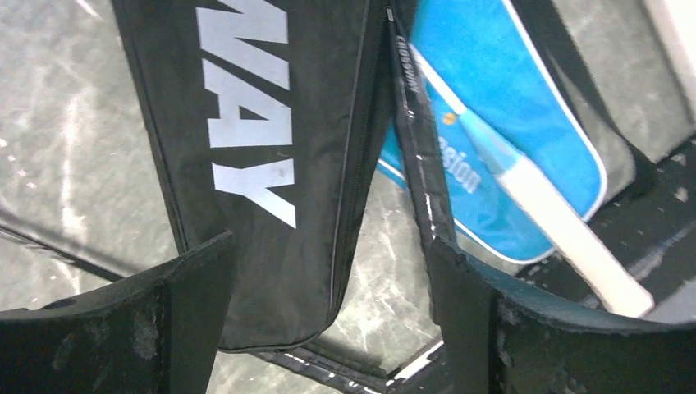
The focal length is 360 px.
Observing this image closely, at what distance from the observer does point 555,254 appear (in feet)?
0.960

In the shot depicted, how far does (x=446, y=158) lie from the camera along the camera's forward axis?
0.805 ft

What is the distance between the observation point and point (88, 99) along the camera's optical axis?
220mm

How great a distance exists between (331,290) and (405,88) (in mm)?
141

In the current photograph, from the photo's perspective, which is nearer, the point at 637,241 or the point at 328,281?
the point at 328,281

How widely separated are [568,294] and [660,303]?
0.302 ft

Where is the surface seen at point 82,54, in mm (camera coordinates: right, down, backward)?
(-161, -88, -212)

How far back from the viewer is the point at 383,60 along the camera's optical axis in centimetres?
21.0

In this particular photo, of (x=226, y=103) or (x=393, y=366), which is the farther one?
(x=393, y=366)

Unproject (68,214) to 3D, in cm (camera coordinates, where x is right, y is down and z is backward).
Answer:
(-18.9, 1.0, -23.8)

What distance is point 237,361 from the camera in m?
0.286

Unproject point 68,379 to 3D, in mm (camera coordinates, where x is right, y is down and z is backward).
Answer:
(-48, 31, -60)

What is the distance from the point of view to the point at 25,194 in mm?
231

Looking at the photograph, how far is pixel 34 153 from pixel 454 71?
27.5 cm

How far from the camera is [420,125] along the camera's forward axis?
20.6cm

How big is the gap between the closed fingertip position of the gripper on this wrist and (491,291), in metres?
0.076

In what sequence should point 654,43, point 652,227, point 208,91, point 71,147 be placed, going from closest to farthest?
point 208,91 < point 71,147 < point 654,43 < point 652,227

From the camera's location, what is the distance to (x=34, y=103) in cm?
21.7

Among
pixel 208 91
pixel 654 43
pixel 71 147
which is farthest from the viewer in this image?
pixel 654 43

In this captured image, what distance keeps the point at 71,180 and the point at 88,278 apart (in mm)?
72

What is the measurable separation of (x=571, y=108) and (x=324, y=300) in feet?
0.707

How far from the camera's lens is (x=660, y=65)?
258 millimetres

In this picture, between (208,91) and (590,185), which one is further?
(590,185)

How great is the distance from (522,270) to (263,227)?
214mm

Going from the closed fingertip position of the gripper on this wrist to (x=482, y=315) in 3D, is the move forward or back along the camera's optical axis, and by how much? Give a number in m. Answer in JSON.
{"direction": "back", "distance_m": 0.059}

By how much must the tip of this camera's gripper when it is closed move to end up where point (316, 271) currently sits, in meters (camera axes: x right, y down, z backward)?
(-0.015, 0.031, -0.091)

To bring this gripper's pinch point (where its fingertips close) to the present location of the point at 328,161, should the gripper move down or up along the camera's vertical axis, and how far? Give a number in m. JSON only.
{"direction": "up", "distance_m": 0.041}
